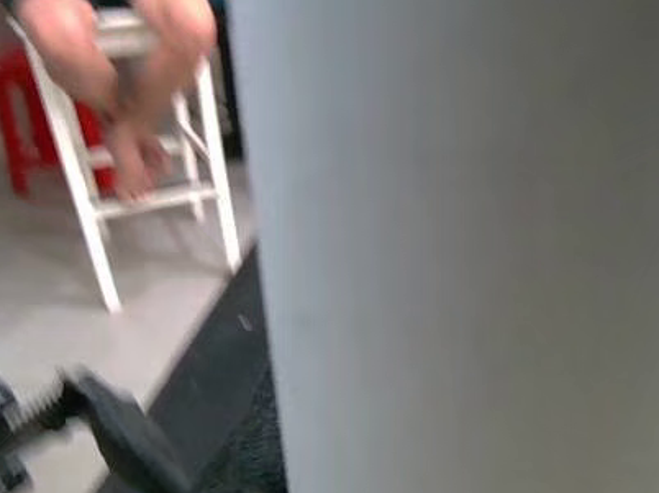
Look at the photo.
Input: Find the depth of point [472, 40]. Tell me briefly.
Output: The depth of point [472, 40] is 0.038 m.
Input: What is the depth value of point [110, 447]? Tell me briefly.
Output: Measured from the camera, point [110, 447] is 0.217 m away.
Input: How far into the scene is the white chair at pixel [71, 159], counting from the camera? Answer in a sentence.
Output: The scene depth at the white chair at pixel [71, 159] is 1.040 m.
Input: Give me the depth of point [615, 279]. Tell me briefly.
Output: Point [615, 279] appears at a camera distance of 0.041 m.
Input: Point [77, 61] — depth? Answer in a sentence.
Output: Seen from the camera, point [77, 61] lies at a depth of 0.974 m.
